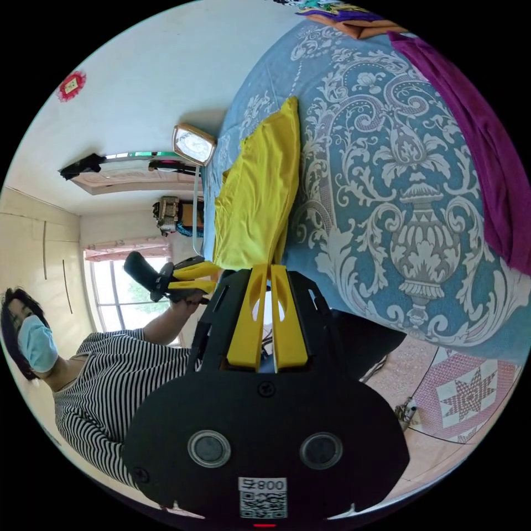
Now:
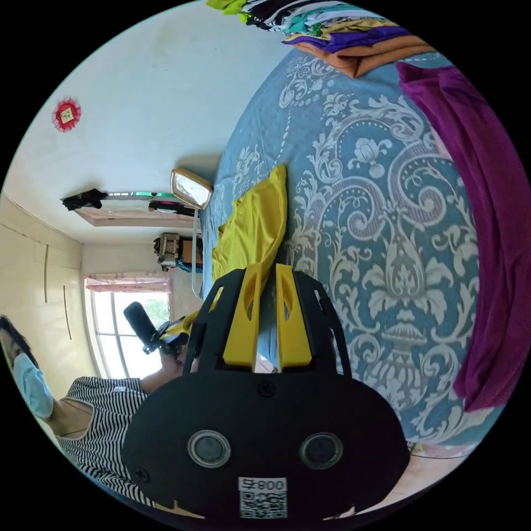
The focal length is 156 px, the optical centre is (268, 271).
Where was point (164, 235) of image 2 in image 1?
[163, 199]
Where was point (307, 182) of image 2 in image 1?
[317, 105]
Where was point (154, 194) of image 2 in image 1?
[154, 153]
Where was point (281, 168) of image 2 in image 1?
[293, 99]
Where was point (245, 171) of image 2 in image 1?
[254, 115]
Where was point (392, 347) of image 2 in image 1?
[412, 208]
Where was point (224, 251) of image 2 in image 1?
[228, 193]
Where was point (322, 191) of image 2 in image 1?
[331, 108]
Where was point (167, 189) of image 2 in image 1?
[168, 148]
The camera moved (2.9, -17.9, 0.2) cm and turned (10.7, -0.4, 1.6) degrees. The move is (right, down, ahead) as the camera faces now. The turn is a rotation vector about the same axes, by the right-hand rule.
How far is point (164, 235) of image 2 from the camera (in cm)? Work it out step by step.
Match in image 1: (163, 199)
Lens distortion: too large to triangulate
Depth ≈ 328.8 cm
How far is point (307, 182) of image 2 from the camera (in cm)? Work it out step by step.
Match in image 1: (317, 105)
Lens distortion: too large to triangulate
Depth ≈ 33.7 cm
